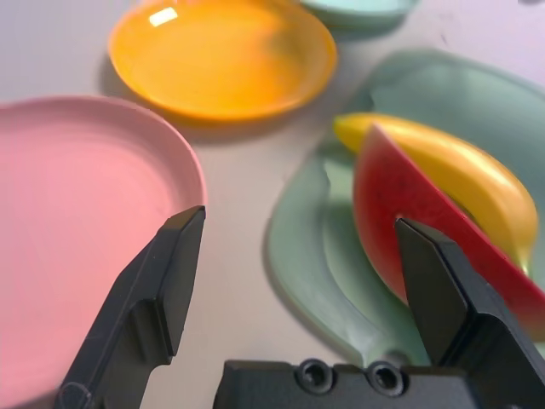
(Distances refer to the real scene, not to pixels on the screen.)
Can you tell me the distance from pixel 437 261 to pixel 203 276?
13.0 centimetres

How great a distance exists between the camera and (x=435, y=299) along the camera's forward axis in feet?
0.311

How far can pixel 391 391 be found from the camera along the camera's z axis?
57mm

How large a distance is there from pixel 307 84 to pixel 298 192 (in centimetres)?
11.0

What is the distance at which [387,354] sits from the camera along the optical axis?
16.6 centimetres

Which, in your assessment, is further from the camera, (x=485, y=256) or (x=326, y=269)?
(x=326, y=269)

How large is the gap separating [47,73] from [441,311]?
331 millimetres

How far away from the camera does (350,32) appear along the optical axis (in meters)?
0.351

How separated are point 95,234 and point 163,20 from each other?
22.7 cm

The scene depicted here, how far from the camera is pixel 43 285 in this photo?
0.180m

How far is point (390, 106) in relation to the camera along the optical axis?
0.286 meters

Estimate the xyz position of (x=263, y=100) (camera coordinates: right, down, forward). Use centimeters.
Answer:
(-0.7, -8.7, 27.4)

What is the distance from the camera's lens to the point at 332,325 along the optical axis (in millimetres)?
175

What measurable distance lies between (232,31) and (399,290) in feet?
0.935

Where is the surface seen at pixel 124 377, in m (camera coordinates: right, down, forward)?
(-0.032, 0.037, 0.072)

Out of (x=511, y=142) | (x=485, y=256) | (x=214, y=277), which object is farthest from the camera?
(x=511, y=142)

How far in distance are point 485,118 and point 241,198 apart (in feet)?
0.737

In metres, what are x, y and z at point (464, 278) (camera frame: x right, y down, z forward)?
(0.050, 0.019, 0.087)

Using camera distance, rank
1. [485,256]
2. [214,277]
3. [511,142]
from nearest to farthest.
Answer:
[485,256], [214,277], [511,142]

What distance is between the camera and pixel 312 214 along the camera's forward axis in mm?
212

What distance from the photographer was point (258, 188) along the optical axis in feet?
0.743

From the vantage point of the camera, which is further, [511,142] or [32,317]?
[511,142]

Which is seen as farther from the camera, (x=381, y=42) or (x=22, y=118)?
(x=381, y=42)
